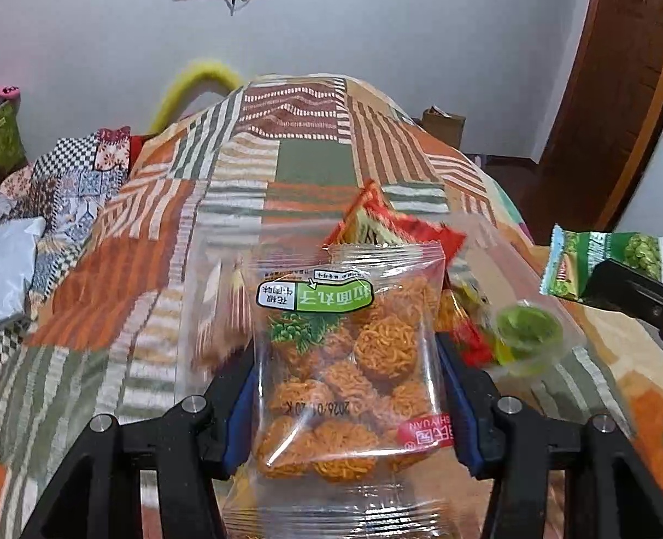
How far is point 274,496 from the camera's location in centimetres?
16.4

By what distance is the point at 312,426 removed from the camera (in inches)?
3.63

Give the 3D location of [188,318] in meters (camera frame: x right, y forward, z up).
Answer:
(-0.082, 0.179, -0.029)

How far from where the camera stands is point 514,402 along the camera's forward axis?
0.241 ft

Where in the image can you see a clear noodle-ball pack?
(348, 361)

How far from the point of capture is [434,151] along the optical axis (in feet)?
1.767

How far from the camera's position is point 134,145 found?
75.6 centimetres

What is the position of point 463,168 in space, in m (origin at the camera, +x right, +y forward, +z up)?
(0.217, 0.509, 0.168)

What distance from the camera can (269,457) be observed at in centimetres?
9.0

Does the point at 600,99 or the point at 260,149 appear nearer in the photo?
the point at 260,149

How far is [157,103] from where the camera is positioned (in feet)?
4.017

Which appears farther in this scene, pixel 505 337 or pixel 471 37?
pixel 471 37

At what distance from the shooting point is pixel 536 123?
1858 mm

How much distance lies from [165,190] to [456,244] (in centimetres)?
36.3

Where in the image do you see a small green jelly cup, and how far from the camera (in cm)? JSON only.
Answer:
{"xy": [528, 334], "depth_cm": 19.3}

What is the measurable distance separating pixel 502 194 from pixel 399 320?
526 millimetres

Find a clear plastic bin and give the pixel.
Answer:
(211, 296)

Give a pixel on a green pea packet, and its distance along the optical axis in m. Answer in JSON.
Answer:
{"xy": [599, 257], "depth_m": 0.122}

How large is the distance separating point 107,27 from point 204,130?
1136 millimetres

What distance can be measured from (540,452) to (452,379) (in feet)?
0.125

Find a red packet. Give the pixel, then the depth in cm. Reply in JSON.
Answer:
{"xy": [386, 224], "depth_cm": 21.6}

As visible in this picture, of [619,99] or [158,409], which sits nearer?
[158,409]
